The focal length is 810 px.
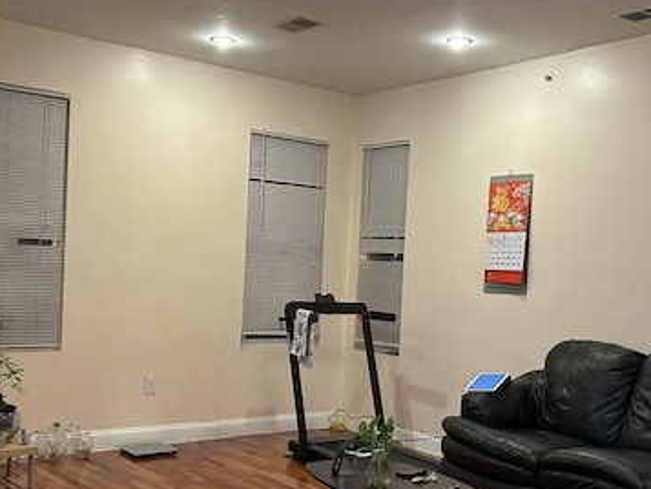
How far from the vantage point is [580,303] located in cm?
471

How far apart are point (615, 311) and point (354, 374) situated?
2528 mm

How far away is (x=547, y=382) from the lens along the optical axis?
14.5 ft

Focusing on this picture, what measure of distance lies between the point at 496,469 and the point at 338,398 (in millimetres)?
2722

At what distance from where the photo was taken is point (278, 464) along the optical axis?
5265 millimetres

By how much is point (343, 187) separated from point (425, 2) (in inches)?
103

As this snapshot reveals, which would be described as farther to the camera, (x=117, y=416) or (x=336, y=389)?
(x=336, y=389)

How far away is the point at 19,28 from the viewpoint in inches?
206

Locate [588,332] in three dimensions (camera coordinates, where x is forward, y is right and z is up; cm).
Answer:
(466, 157, -53)

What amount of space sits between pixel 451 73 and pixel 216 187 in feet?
6.13

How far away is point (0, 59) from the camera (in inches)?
204

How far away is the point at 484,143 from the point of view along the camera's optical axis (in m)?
5.45

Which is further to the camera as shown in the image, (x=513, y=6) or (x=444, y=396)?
(x=444, y=396)

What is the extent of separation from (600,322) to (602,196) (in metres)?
0.74

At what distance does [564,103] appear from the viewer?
16.1 feet

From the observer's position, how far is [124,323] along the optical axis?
18.4ft

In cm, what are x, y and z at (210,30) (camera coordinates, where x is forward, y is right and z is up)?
(504, -68, 128)

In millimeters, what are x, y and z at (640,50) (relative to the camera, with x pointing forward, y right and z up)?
(4464, 1788, 1104)

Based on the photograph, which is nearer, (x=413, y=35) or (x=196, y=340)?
(x=413, y=35)

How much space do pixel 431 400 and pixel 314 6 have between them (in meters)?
2.85

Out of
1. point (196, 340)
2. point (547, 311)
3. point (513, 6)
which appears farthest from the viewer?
point (196, 340)

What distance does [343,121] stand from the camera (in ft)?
21.7

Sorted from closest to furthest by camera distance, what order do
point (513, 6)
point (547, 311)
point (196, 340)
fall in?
1. point (513, 6)
2. point (547, 311)
3. point (196, 340)
